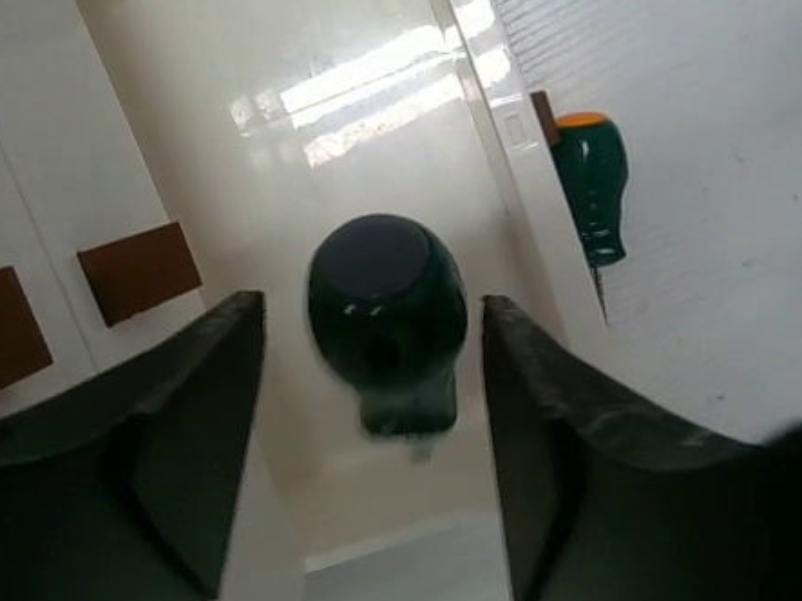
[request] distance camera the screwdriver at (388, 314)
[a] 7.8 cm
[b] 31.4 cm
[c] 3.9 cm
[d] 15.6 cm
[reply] [d] 15.6 cm
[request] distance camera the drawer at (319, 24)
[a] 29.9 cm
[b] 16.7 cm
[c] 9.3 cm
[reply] [a] 29.9 cm
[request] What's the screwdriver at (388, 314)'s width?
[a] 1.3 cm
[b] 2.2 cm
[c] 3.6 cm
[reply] [c] 3.6 cm
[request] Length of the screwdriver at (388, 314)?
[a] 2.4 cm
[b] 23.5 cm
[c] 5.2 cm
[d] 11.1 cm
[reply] [c] 5.2 cm
